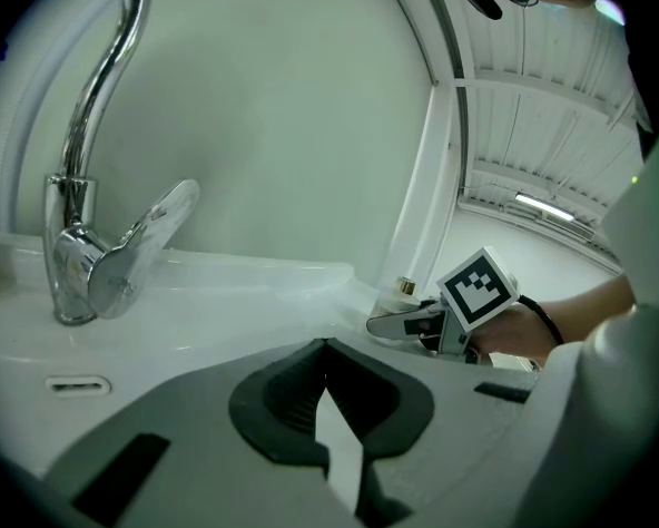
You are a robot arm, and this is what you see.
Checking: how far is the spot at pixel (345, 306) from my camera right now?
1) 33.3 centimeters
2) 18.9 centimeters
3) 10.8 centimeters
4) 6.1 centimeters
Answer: 1) 33.3 centimeters
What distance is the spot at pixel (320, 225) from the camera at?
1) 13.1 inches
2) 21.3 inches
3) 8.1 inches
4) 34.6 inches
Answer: 2) 21.3 inches
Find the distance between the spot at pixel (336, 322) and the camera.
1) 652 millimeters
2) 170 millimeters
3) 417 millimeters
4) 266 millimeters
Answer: 4) 266 millimeters
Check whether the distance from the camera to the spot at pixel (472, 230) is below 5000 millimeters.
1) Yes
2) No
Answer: 1) Yes
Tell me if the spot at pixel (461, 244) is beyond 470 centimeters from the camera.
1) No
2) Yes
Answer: 1) No
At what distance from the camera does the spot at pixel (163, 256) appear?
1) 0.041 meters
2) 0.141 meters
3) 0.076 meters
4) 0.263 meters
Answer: 2) 0.141 meters
